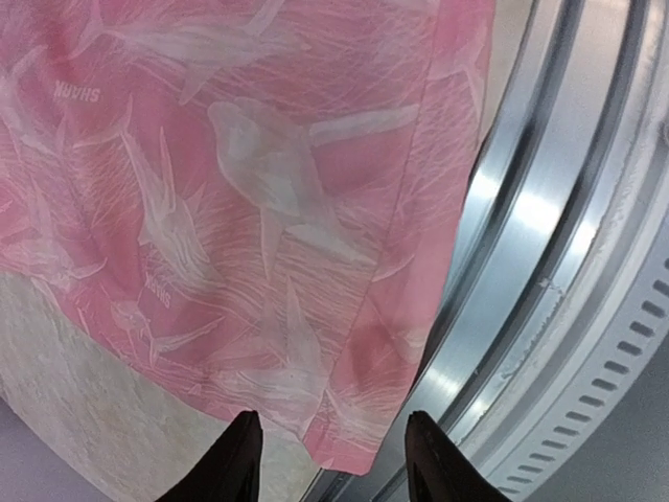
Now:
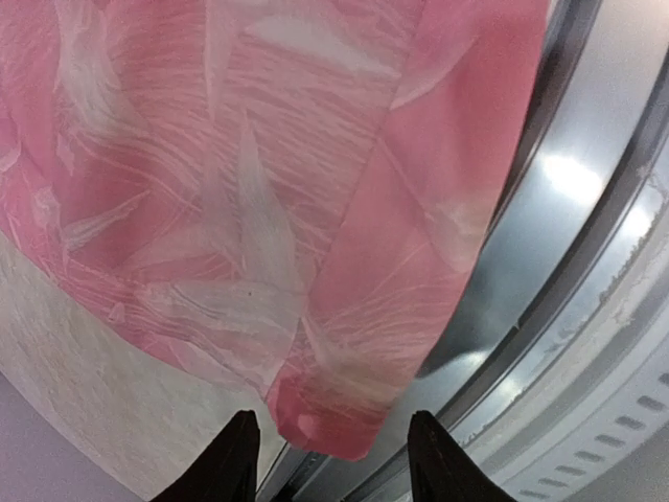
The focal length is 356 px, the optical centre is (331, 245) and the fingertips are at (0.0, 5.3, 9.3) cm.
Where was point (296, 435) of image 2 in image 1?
[324, 460]
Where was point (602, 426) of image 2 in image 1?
[545, 433]
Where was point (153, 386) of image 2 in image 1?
[212, 433]
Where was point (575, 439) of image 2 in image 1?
[528, 443]
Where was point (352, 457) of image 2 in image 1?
[361, 472]
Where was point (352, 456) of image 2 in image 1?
[361, 471]
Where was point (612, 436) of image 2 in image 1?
[554, 441]
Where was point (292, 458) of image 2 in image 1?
[326, 479]
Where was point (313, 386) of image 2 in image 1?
[334, 428]
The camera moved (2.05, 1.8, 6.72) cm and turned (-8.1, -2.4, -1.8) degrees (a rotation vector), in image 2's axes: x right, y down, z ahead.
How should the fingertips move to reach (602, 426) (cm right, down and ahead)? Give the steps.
Same point in image 1: (545, 433)
Lens distortion: too large to triangulate
Estimated depth ~ 9.4 cm
Right of the camera ~ 10.1 cm
Down from the camera ~ 6.7 cm
From the fingertips = (right, down, depth) - fingertips = (10.1, 6.7, 9.4) - (0.0, 5.3, 9.3) = (10.1, 1.4, 0.1) cm
Between the fingers? no
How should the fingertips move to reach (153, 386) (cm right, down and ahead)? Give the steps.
Same point in image 1: (212, 433)
Lens distortion: too large to triangulate
Estimated depth ~ 16.2 cm
Right of the camera ~ -9.4 cm
Down from the camera ~ 7.4 cm
From the fingertips = (right, down, depth) - fingertips = (-9.4, 7.4, 16.2) - (0.0, 5.3, 9.3) = (-9.4, 2.1, 6.9) cm
Between the fingers? no
